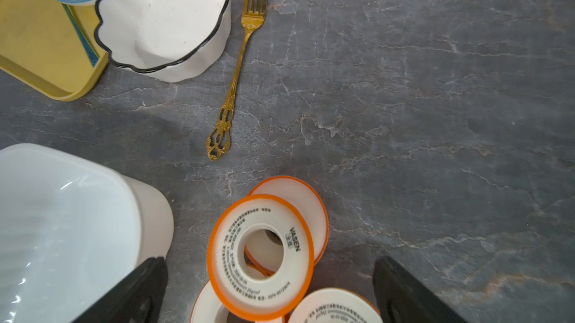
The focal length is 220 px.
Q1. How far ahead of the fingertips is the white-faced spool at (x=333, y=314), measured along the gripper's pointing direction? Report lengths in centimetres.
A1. 1.8 centimetres from the fingertips.

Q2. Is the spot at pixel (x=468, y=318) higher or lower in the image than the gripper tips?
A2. In the image, the spot at pixel (x=468, y=318) appears lower than the gripper tips.

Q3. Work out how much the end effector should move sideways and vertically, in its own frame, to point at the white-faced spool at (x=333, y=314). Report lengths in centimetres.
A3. You'd move 4.1 centimetres to the right and 6.7 centimetres down.

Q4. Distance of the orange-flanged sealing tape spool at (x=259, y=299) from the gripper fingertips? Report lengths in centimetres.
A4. approx 5.4 centimetres

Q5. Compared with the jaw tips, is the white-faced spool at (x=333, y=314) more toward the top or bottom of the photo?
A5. The white-faced spool at (x=333, y=314) is nearer the bottom of the photo than the jaw tips.

